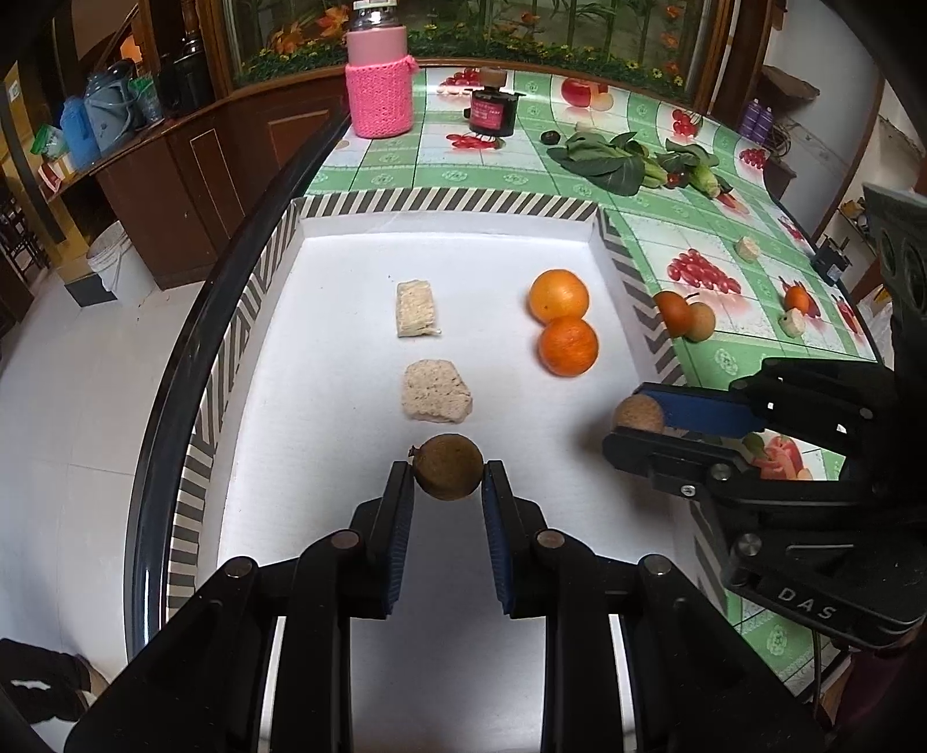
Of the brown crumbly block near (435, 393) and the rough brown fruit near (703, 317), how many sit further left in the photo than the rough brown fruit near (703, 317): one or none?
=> One
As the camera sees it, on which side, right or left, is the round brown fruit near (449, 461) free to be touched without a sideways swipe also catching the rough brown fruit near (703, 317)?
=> Left
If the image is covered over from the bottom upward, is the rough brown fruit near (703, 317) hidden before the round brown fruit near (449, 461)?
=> No
